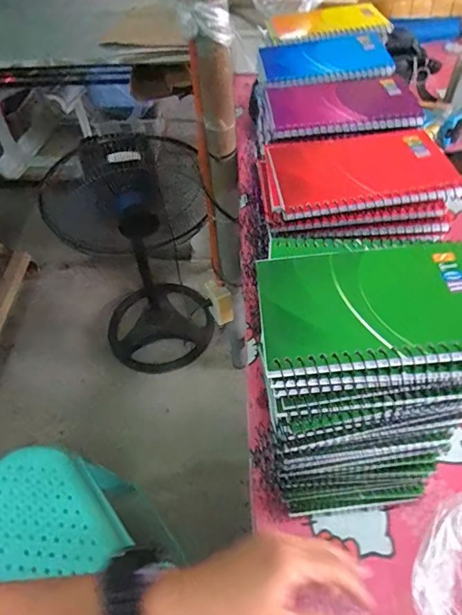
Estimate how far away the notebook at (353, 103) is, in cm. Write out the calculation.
Edges: (265, 113), (417, 98)
Physical span ≈ 14.4 cm
Span in the image = √((417 - 265)² + (113 - 98)²) = 153 px
Focal length ≈ 420 px
Distance from the camera = focal length × physical span / span in the image = 420 × 14.4 / 153 = 39.5 cm
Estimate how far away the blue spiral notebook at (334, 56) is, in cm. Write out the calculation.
Edges: (257, 68), (390, 55)
Physical span ≈ 14.4 cm
Span in the image = √((390 - 257)² + (68 - 55)²) = 134 px
Distance from the camera = focal length × physical span / span in the image = 420 × 14.4 / 134 = 45.1 cm
